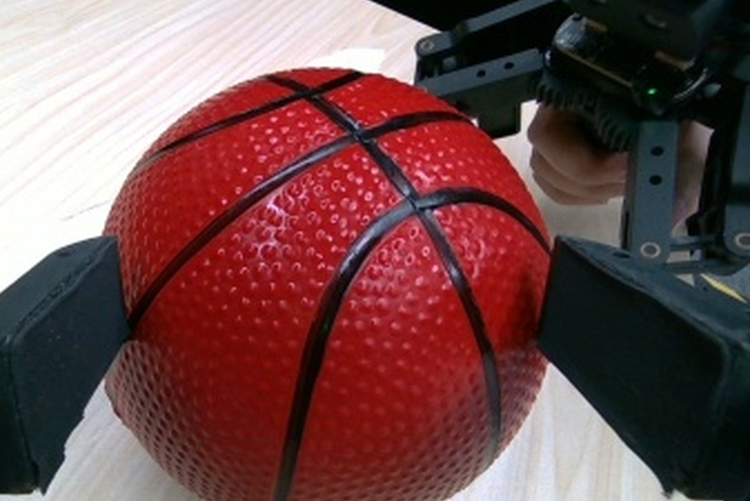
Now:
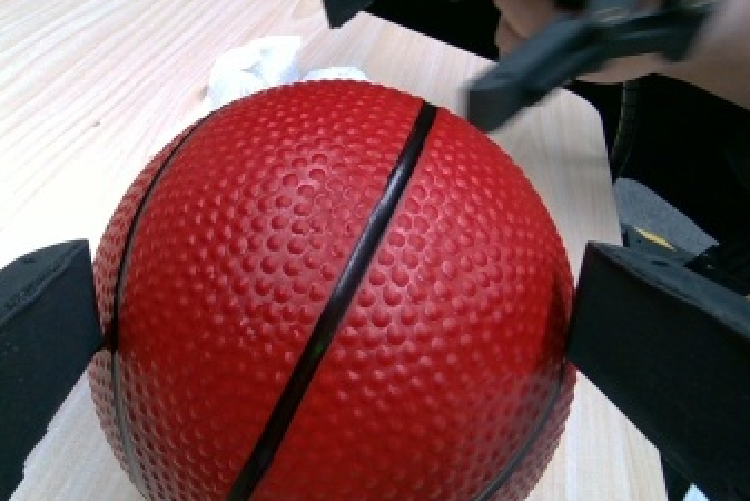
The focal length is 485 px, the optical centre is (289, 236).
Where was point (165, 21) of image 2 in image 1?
[256, 28]
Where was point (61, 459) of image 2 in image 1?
hidden
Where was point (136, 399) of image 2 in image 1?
on the gripper
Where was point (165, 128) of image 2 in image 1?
hidden
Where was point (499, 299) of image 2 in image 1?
moved
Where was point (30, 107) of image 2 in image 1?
[135, 97]
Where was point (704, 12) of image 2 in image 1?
moved
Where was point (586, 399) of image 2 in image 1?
hidden
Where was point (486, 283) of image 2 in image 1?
moved
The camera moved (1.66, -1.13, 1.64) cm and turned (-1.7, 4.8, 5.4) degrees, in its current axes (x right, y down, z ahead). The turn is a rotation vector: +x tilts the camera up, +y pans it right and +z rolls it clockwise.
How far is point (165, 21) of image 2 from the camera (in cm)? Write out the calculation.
Match in image 1: (256, 28)
Lens distortion: small
Without the rotation = (256, 28) rotated by (1.7, -4.8, -5.4) degrees = (193, 14)
Parallax in x = 193 − 165 = 28 px
Pixels from centre = 193 − 289 = -96 px
Depth = (focal length × move right − pixels from centre × move ahead) / parallax = (485 × 1.66 − (-96) × 1.64) / 28 = (805.1 − (-157.44)) / 28 = 962.54 / 28 = 34.4 cm
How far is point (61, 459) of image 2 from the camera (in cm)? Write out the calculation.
Match in image 1: hidden, so can't triangulate
Estimated depth ≈ 15.7 cm
